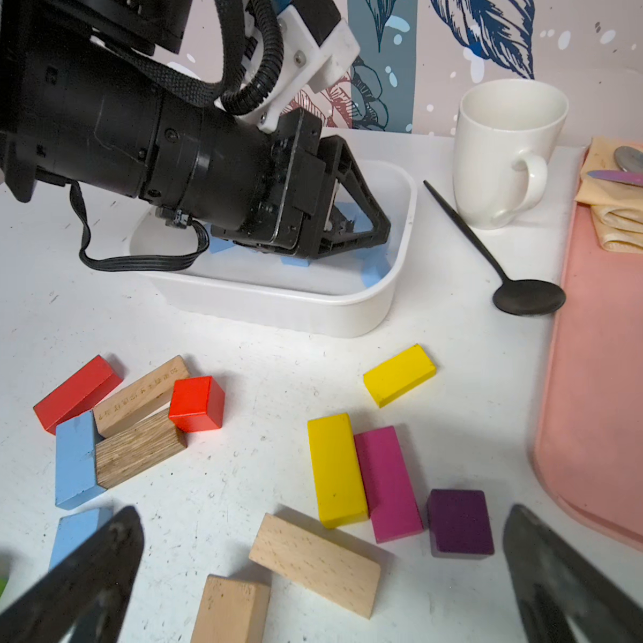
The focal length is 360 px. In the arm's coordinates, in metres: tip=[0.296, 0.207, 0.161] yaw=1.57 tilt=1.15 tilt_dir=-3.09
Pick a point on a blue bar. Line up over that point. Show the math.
Blue bar: pixel (76, 458)
Going straight down, the gripper lands at: (352, 580)
Gap right in the image ≈ -0.198 m
Gap up in the image ≈ 0.069 m
Image right, in the arm's axes = (cos(yaw), sin(yaw)) = (cos(1.57), sin(1.57)) = (0.001, 1.000)
Image up, in the arm's axes = (-sin(yaw), cos(yaw)) = (-1.000, 0.001)
Move = gap right * image right + gap up * image up = -0.198 * (0.001, 1.000) + 0.069 * (-1.000, 0.001) = (-0.069, -0.198) m
Target = tip + move = (0.296, 0.207) + (-0.069, -0.198) = (0.227, 0.009) m
Distance to move = sqrt((-0.069)^2 + (-0.198)^2) = 0.210 m
Lined up before moving (within 0.02 m)? 0.210 >= 0.02, so no
